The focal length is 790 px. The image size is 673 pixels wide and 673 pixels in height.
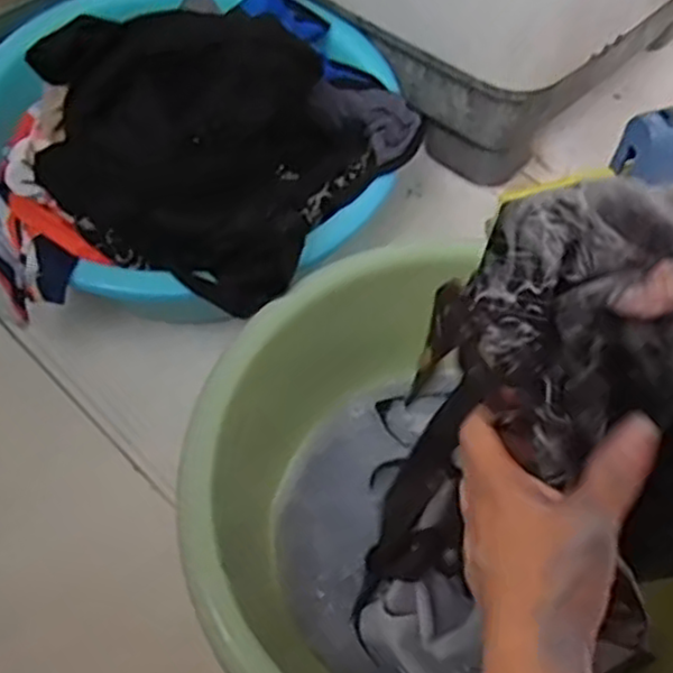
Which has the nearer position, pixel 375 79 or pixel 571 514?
pixel 571 514

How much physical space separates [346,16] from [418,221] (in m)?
0.207

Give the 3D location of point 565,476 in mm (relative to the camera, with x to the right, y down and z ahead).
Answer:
(110, 67, 377)

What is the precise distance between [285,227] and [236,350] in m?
0.098

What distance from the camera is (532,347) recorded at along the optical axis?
1.215ft

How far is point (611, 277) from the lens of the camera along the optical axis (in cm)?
35.4

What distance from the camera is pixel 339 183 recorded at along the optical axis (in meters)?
0.658

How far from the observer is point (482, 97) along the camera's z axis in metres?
0.725

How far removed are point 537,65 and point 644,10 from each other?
0.137 m

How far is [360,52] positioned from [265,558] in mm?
471

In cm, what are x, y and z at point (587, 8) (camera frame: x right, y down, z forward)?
(21.1, -27.6, 67.0)

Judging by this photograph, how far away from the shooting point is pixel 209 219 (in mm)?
570

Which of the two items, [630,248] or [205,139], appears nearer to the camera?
[630,248]

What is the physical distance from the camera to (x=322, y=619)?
58.4 cm

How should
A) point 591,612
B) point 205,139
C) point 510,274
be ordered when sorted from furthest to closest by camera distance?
point 205,139 → point 510,274 → point 591,612

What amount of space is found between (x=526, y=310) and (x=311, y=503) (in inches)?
12.30

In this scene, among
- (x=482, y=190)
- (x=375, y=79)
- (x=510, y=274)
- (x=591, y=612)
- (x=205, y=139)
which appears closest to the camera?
(x=591, y=612)

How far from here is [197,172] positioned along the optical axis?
0.557 meters

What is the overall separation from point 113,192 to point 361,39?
12.25 inches

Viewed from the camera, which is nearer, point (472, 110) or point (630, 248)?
point (630, 248)

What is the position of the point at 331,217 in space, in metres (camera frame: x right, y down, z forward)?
(-0.004, -0.096, 0.644)

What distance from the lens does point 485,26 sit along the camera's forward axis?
0.673 meters

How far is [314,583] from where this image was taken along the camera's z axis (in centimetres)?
59.7
